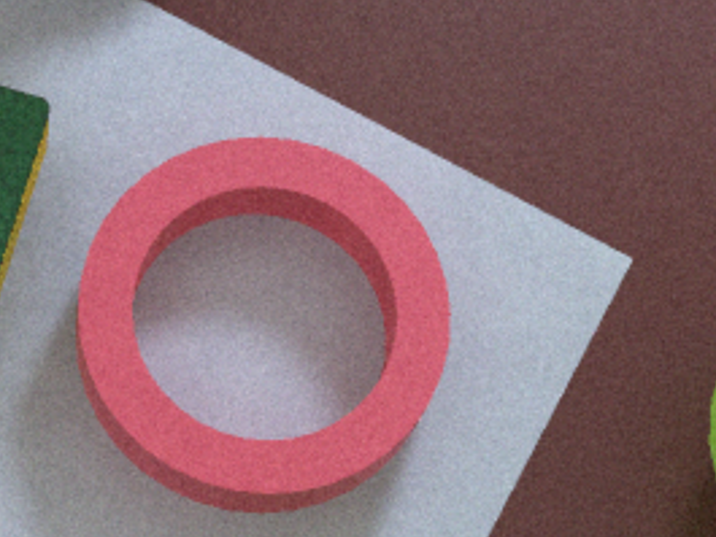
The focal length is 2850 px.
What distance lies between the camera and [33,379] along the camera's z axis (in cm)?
82.2

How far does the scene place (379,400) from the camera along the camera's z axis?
80.8cm

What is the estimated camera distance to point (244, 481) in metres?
0.796

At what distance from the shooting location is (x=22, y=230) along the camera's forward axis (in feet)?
2.743

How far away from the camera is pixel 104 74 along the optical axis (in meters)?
0.855

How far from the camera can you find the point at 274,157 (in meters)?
0.828
